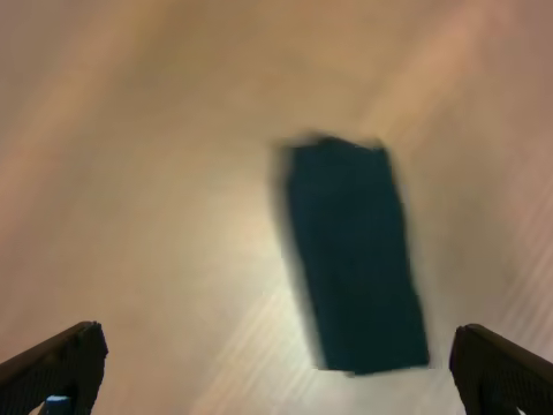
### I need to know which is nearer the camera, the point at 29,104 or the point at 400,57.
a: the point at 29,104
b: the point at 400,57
b

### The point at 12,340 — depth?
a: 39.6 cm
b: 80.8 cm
a

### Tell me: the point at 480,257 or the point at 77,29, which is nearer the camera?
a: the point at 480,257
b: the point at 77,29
a

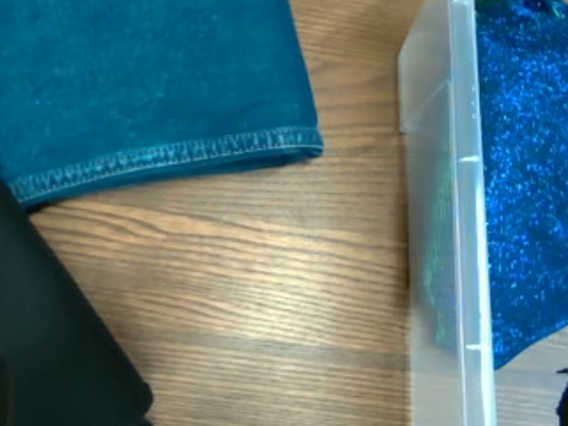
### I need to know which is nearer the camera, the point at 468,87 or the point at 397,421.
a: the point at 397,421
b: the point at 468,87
b

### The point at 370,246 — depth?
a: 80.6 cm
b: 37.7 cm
b

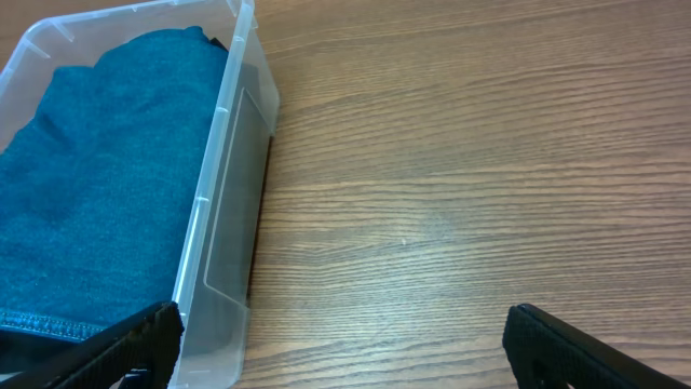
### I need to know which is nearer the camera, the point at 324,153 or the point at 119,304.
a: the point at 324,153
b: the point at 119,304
b

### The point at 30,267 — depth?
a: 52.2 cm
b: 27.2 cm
b

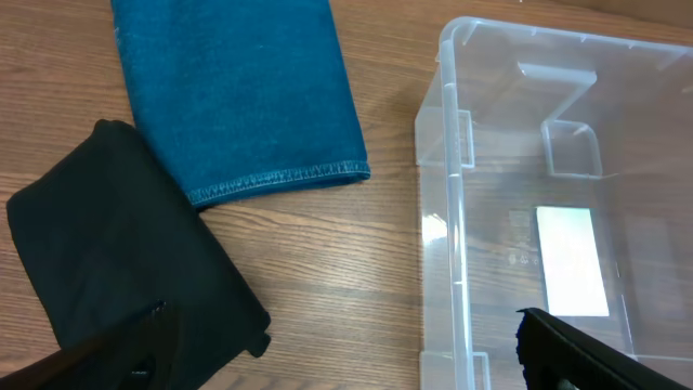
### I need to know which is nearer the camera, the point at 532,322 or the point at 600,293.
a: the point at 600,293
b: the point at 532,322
b

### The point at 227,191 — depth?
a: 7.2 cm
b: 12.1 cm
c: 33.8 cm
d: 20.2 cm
c

